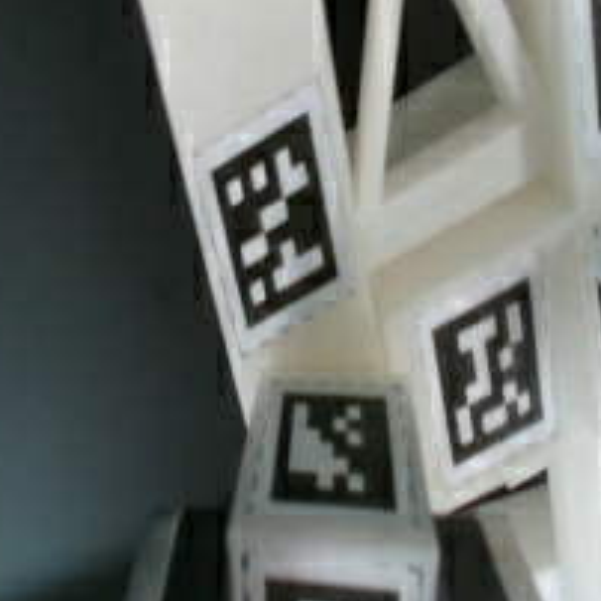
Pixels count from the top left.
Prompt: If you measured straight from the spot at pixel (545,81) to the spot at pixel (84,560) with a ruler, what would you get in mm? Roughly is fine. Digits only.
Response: 240

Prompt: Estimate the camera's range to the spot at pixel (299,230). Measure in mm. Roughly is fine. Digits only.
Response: 100

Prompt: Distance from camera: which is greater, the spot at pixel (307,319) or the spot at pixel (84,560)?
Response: spot at pixel (84,560)

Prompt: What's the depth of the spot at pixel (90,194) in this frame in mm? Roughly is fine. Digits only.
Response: 199

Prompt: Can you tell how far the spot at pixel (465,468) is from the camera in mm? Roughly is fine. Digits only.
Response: 113

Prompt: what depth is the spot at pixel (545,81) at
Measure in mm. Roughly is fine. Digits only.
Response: 103

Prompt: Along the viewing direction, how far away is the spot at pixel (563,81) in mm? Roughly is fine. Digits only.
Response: 97

